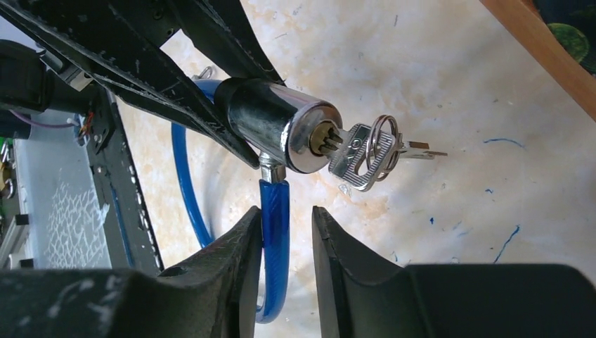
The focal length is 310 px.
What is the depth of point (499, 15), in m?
0.16
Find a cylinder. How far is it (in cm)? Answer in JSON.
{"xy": [276, 115], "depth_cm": 9.4}
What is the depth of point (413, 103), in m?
0.19
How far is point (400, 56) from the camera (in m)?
0.20
